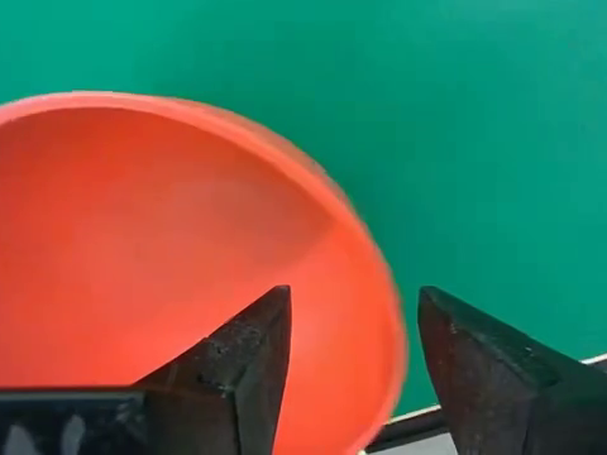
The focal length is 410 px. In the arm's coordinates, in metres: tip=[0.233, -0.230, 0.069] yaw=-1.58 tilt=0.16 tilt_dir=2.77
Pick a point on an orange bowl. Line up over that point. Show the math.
Orange bowl: at (119, 210)
Spot straight below the gripper: (352, 184)
Offset right in the image ≈ -0.095 m
Offset up in the image ≈ -0.002 m
Image right, in the arm's axes = (cos(yaw), sin(yaw)) = (cos(-1.58), sin(-1.58)) = (-0.009, -1.000)
Image up, in the arm's axes = (-sin(yaw), cos(yaw)) = (1.000, -0.009)
Move = offset right * image right + offset up * image up = -0.095 * (-0.009, -1.000) + (-0.002) * (1.000, -0.009) = (-0.001, 0.095) m
Target = tip + move = (0.233, -0.230) + (-0.001, 0.095) = (0.232, -0.135) m
Length of the move = sqrt((-0.001)^2 + 0.095^2) = 0.095 m
Lined up before the move (within 0.02 m)? 0.095 >= 0.02, so no
